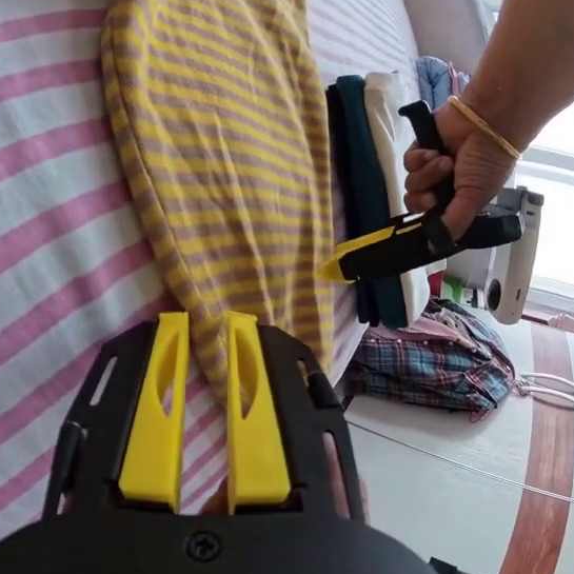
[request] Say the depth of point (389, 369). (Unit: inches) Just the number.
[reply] 49.3
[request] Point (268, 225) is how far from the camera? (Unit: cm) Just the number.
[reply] 26.4
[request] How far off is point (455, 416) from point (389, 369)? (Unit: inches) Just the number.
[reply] 15.5
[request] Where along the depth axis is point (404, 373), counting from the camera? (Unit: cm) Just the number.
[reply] 121.8
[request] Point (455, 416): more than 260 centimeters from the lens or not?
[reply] Nope
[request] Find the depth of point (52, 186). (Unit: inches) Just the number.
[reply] 4.6
